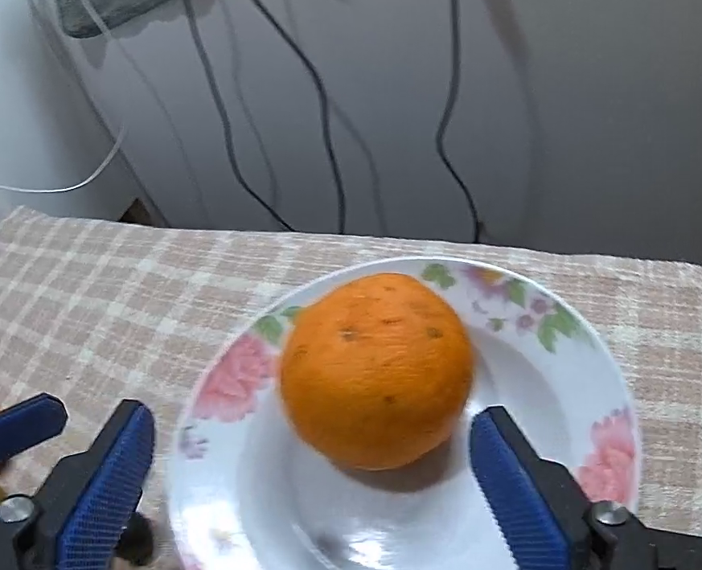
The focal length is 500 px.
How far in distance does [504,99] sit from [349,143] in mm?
159

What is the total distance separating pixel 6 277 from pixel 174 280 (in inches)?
7.81

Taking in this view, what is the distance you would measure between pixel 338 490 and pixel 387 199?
1.186 ft

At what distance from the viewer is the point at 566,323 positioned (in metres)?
0.186

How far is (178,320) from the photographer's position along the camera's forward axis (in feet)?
0.919

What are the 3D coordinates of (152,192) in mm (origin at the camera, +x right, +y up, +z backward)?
(-268, 126, -627)

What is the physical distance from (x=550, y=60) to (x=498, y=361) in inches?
10.20

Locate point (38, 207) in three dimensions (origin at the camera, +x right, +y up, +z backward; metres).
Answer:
(-0.359, 0.090, -0.484)

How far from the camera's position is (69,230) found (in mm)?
378

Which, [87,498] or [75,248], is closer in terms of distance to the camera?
[87,498]

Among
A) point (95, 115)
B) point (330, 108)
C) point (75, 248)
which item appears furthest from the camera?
point (95, 115)

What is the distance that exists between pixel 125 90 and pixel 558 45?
0.453 m

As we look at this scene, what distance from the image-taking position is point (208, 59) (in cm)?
43.3

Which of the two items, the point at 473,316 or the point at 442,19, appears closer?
the point at 473,316

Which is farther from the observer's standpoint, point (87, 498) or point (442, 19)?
point (442, 19)

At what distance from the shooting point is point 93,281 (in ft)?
1.057

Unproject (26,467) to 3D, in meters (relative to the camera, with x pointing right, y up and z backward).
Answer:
(-0.186, -0.108, -0.229)

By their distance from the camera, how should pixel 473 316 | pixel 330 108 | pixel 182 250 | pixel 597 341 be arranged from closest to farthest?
pixel 597 341 → pixel 473 316 → pixel 182 250 → pixel 330 108

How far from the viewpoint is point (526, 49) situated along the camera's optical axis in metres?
0.332

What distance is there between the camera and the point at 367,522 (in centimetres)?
17.9

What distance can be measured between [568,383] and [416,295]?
70mm

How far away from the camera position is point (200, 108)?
488 mm

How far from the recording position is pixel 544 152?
39.6cm
